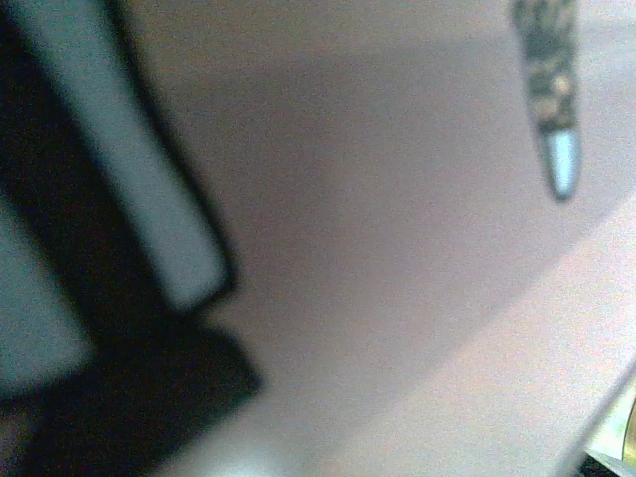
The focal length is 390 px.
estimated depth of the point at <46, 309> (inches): 3.0
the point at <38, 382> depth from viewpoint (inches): 3.1
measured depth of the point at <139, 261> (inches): 3.4
